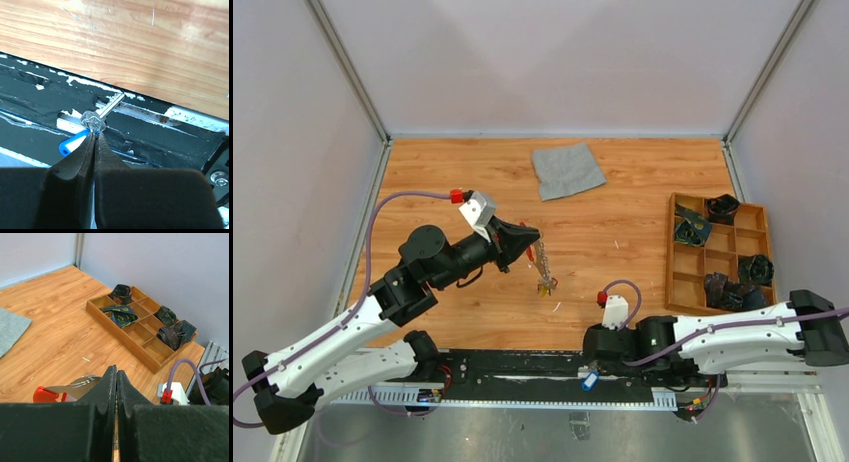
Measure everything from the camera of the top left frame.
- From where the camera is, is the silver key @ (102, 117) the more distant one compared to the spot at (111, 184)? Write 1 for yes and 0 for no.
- 1
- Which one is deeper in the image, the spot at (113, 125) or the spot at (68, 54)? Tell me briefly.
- The spot at (113, 125).
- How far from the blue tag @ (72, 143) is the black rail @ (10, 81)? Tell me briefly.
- Just about 9 cm.
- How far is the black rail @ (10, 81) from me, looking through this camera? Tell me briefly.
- It's 17 cm away.
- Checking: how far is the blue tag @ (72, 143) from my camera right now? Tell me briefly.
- Somewhere near 19 cm.
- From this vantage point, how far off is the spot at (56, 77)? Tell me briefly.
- Its depth is about 16 cm.
